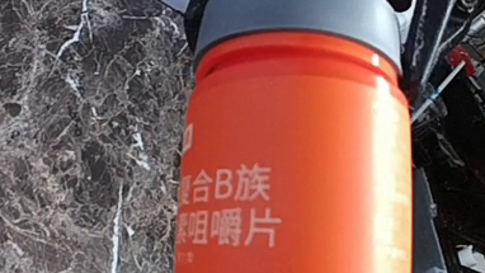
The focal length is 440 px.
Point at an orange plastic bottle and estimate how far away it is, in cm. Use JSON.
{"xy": [293, 271], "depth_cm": 6.5}
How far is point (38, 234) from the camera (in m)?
0.298
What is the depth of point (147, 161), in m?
0.426
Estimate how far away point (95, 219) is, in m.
0.345
